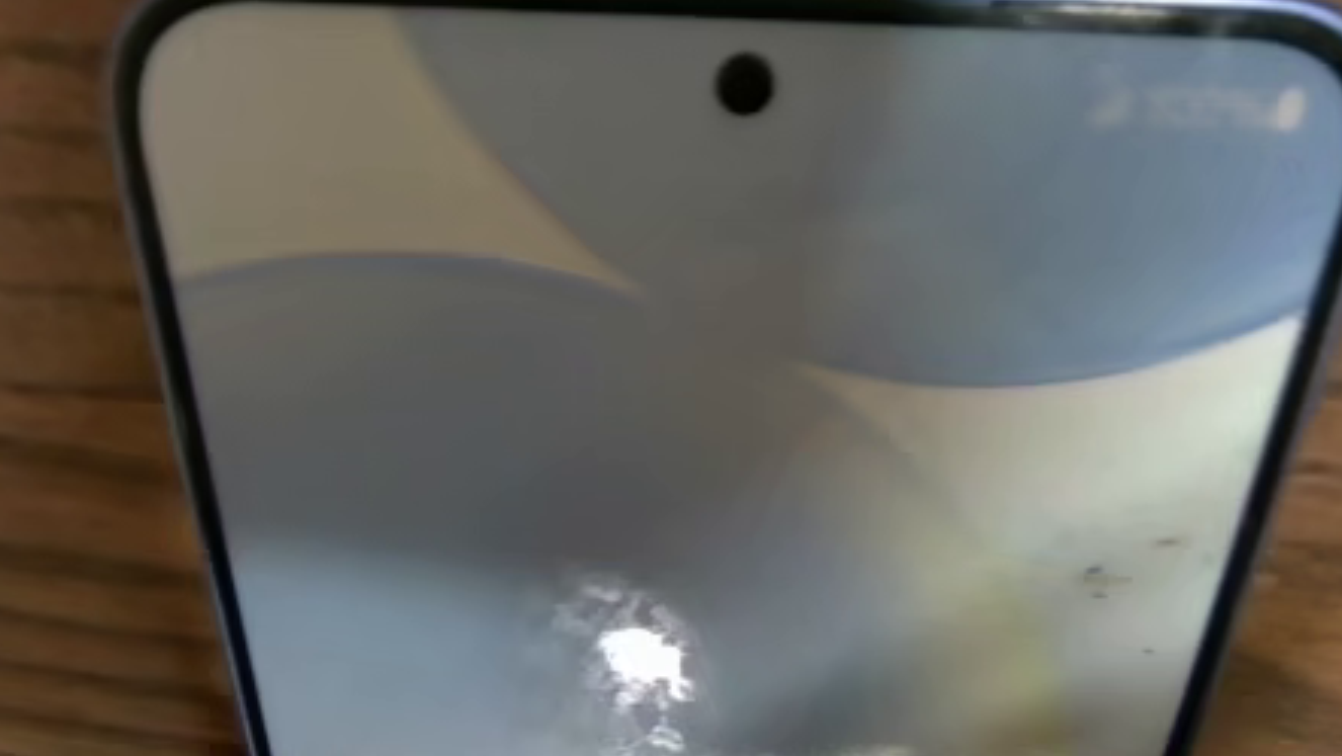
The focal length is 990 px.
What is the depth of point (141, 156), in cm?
6.1
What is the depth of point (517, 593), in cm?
7.4
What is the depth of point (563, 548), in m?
0.072
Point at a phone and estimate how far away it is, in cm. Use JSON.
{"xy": [745, 311], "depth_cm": 6.3}
